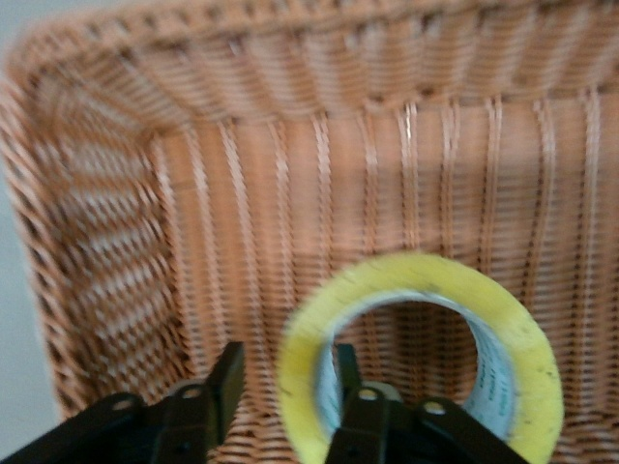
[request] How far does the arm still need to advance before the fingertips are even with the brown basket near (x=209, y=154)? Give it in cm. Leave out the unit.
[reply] 4.8
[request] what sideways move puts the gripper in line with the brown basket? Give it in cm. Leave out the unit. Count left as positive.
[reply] +4.6
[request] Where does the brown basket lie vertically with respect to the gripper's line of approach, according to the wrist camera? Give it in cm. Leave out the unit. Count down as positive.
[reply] -10.3
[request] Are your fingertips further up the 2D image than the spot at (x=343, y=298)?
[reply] no
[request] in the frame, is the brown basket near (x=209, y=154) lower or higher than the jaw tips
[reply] higher
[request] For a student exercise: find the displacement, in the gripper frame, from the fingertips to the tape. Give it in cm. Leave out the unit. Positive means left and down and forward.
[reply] [-9.5, +0.4, -1.1]
